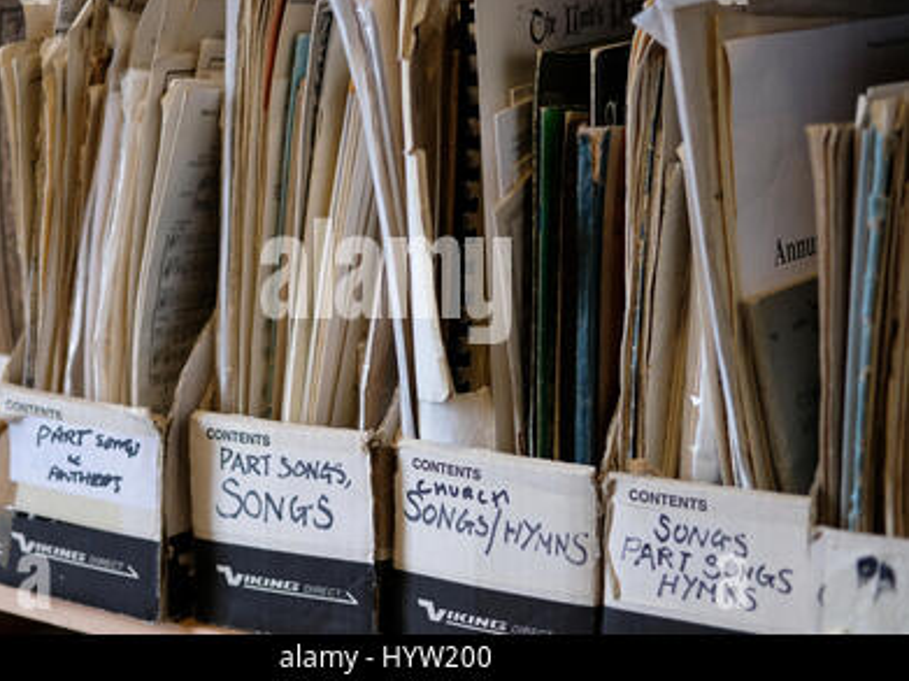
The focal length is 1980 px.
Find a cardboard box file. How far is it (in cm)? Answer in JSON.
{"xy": [96, 496], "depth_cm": 92.2}
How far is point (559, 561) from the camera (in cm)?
82.2
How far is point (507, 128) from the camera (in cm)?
82.8
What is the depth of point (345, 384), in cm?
88.9
